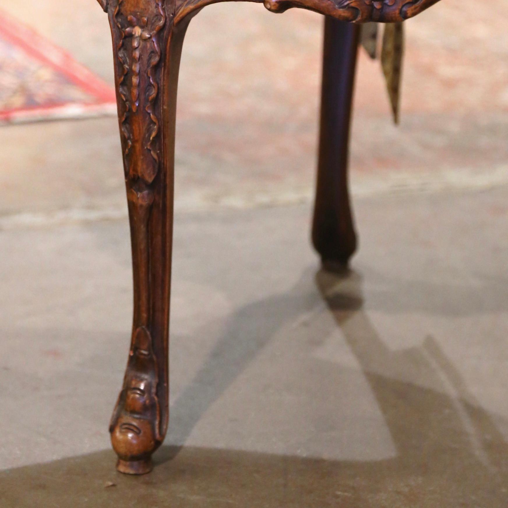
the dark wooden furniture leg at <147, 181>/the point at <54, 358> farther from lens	The point at <54, 358>.
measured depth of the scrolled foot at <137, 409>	1.3 m.
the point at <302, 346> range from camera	1.6 m.
